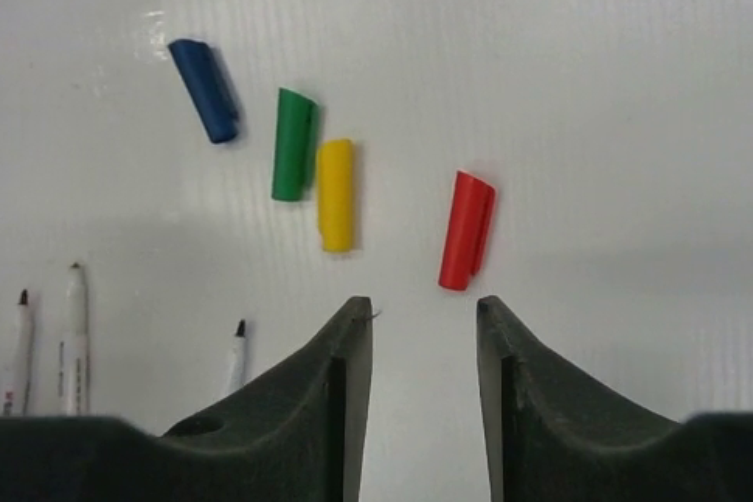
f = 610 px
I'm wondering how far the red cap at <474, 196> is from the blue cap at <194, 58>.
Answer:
I get 12.0 cm.
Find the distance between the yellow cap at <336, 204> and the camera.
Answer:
Somewhere near 22.5 cm.
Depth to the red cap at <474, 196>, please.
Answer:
It's about 21.3 cm away.
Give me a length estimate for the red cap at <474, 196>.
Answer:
Looks like 3.9 cm.
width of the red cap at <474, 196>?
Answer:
I'd estimate 1.4 cm.
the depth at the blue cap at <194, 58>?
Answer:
Maybe 23.1 cm.
